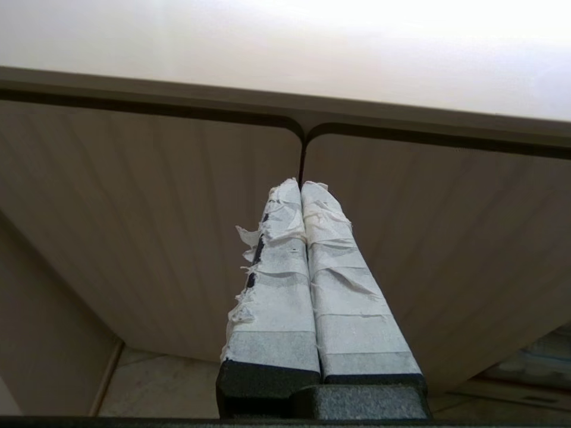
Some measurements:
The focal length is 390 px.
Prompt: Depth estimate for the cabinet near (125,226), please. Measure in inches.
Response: approx. 20.5 in

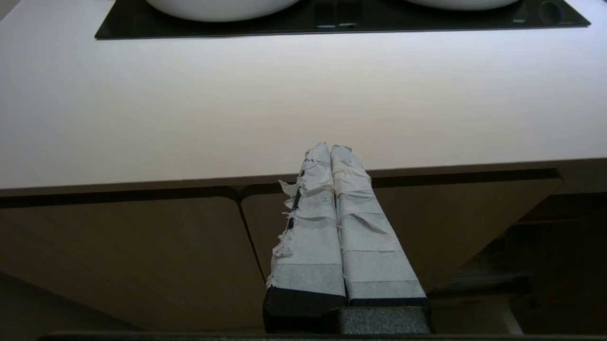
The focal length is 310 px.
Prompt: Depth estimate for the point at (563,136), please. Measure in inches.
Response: approx. 14.9 in

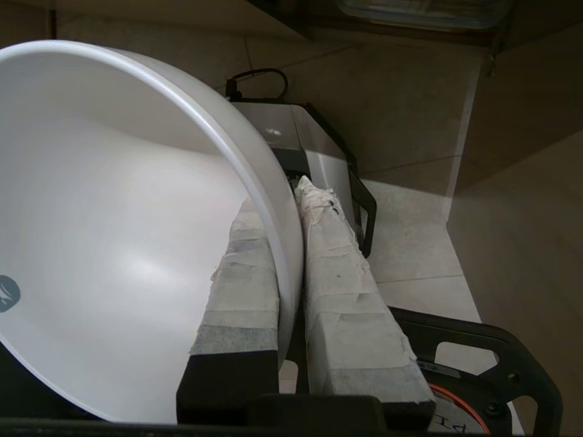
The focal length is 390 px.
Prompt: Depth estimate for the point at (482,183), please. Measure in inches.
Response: approx. 29.7 in

